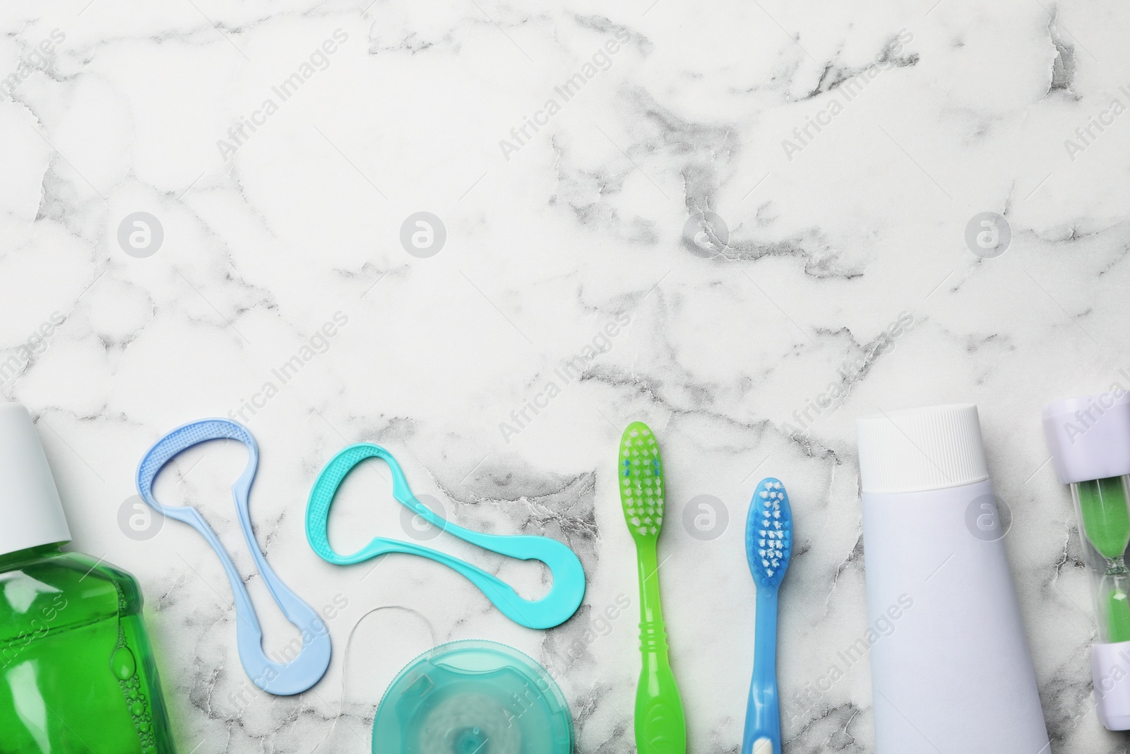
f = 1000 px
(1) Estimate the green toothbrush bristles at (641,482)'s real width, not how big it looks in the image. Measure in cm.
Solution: 1.1
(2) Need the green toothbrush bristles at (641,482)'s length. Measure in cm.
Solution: 3.1
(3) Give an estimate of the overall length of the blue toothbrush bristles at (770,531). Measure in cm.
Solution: 2.7
